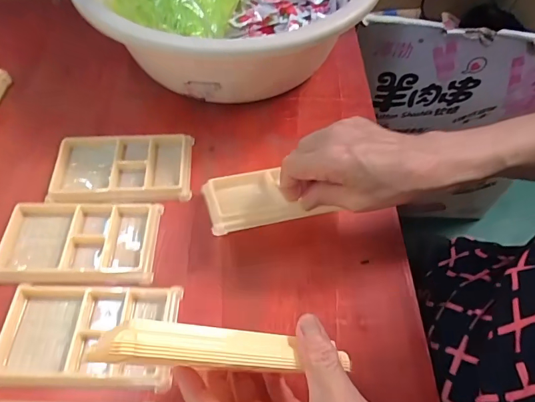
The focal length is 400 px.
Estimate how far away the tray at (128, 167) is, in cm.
40.5
